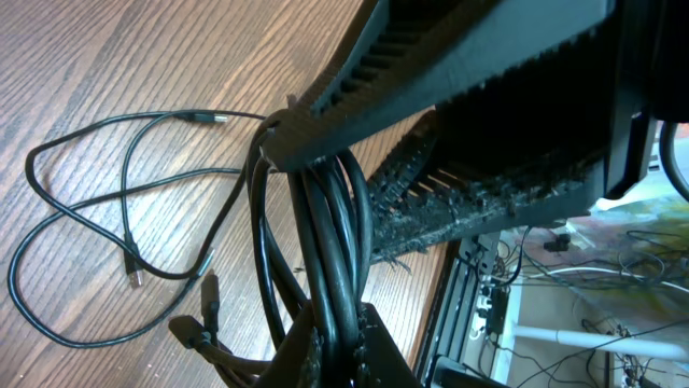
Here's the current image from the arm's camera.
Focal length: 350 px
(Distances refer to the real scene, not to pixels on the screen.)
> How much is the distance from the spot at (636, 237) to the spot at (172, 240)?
~1762mm
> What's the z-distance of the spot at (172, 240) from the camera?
~340mm
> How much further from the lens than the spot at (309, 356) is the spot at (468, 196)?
~35mm
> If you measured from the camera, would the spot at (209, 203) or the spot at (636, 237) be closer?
The spot at (209, 203)
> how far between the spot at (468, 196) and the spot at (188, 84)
~365mm
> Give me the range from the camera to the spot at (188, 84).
~377mm
